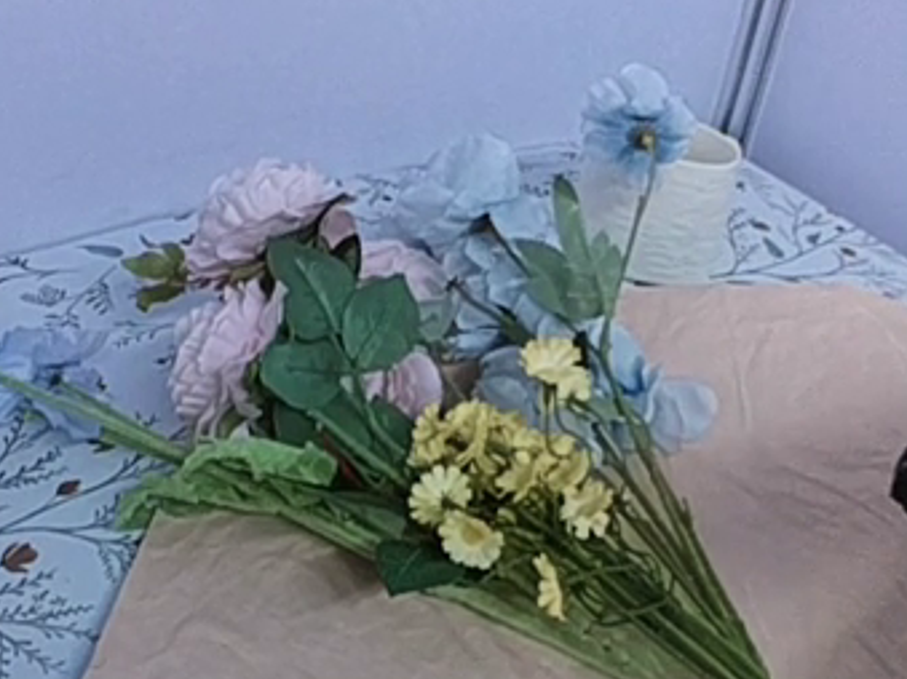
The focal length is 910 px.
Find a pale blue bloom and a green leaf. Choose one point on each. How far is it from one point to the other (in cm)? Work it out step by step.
Pale blue bloom: pixel (640, 126), depth ≈ 43.4 cm
Green leaf: pixel (314, 276), depth ≈ 35.2 cm
Difference in the image plane ≈ 18.1 cm
Depth difference = 43.4 - 35.2 = 8.2 cm
Total distance = √(difference in the image plane² + depth difference²) = √(18.1² + 8.2²) = 19.9 cm
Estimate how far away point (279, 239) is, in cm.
35.4
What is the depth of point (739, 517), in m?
0.392
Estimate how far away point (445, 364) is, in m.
0.394
